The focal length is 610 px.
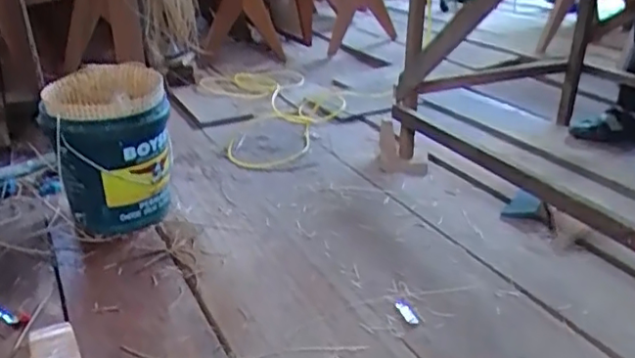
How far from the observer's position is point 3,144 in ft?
7.627

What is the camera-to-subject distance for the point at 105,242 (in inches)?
61.91

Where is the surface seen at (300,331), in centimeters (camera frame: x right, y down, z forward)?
(-3.4, 31.0, 125.0)

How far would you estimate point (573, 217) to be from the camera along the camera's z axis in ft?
4.531

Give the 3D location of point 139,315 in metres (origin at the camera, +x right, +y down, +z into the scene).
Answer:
(-0.385, 0.295, 1.328)

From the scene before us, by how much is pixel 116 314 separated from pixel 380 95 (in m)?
1.097

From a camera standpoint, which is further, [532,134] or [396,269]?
[532,134]

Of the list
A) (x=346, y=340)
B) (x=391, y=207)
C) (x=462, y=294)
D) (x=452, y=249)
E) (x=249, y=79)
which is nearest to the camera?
(x=346, y=340)

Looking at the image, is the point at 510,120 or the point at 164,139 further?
the point at 510,120

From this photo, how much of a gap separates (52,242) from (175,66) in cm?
123.9

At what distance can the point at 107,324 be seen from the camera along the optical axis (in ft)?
4.258

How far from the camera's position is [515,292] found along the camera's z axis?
4.452ft

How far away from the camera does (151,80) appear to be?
162.1cm

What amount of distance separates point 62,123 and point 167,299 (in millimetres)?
487

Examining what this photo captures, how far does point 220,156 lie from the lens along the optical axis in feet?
6.604

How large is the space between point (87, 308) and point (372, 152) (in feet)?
3.384

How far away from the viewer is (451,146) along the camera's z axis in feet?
5.466

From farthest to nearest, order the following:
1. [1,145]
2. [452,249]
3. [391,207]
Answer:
1. [1,145]
2. [391,207]
3. [452,249]

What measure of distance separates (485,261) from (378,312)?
0.343 metres

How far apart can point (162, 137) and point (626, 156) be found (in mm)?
1704

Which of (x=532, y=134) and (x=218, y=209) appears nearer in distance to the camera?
(x=218, y=209)

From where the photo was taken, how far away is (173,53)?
104.21 inches

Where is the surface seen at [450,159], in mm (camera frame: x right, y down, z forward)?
(385, -55, 1775)
